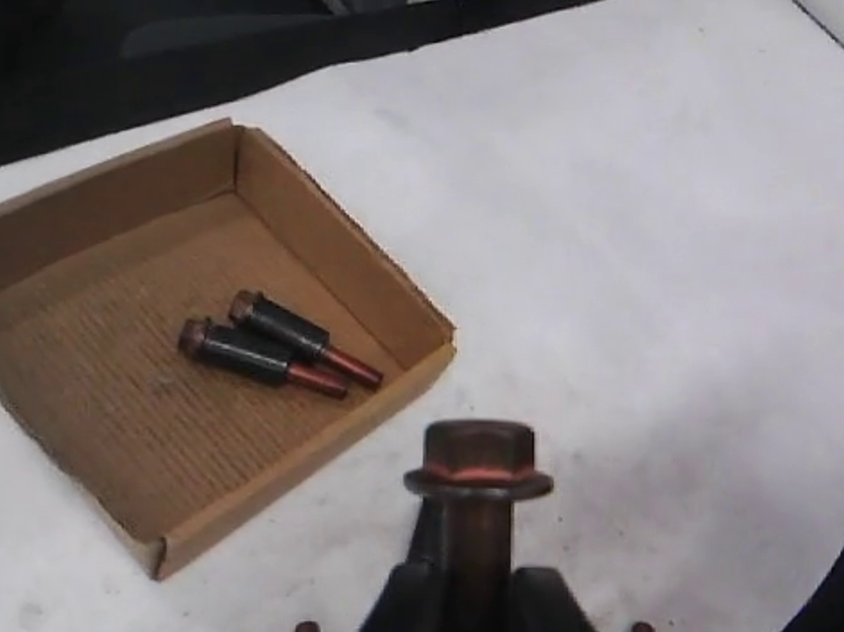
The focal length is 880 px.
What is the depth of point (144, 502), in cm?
34.6
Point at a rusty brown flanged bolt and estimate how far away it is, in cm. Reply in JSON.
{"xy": [475, 469], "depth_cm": 11.1}
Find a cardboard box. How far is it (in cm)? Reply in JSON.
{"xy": [70, 285], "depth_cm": 38.6}
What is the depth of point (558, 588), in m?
0.11
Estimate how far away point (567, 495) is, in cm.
41.3
